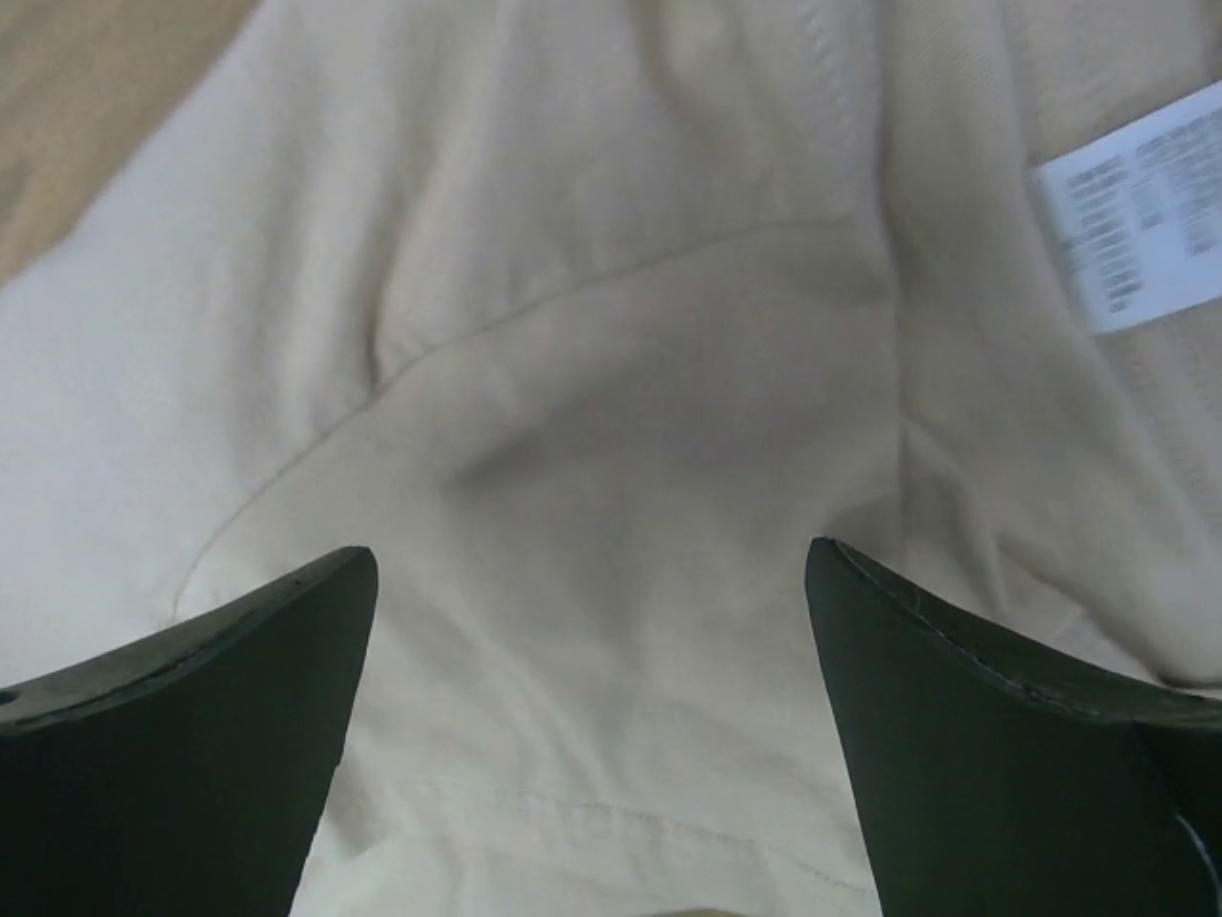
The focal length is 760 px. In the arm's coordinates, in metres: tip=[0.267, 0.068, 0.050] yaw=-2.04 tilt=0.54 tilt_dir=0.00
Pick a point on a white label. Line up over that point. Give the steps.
White label: at (1137, 218)
Going straight down, the gripper lands at: (622, 505)
Error right in the image ≈ 0.089 m
Error up in the image ≈ 0.063 m
Image right, in the arm's axes = (cos(yaw), sin(yaw)) = (cos(-2.04), sin(-2.04)) = (-0.452, -0.892)
Image up, in the arm's axes = (-sin(yaw), cos(yaw)) = (0.892, -0.452)
Move = error right · image right + error up · image up = 0.089 · (-0.452, -0.892) + 0.063 · (0.892, -0.452) = (0.016, -0.108) m
New position = tip + move = (0.267, 0.068) + (0.016, -0.108) = (0.283, -0.040) m
Length of the move = √(0.016² + (-0.108)²) = 0.109 m
Already lined up (within 0.02 m)? 0.109 ≥ 0.02, so no
